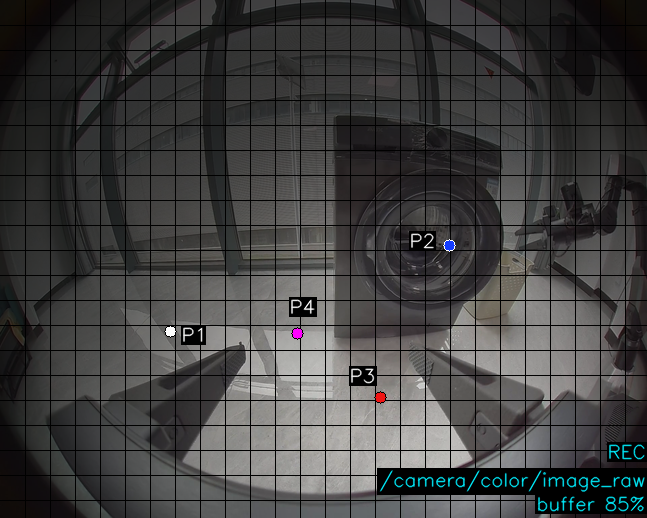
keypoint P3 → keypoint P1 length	42.5 inches
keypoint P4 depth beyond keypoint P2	9.9 inches
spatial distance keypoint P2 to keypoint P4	29.1 inches
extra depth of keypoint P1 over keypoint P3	9.3 inches
